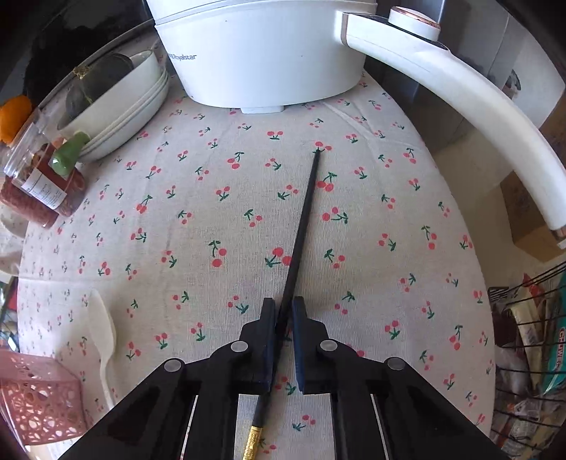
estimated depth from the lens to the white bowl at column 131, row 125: 163 mm
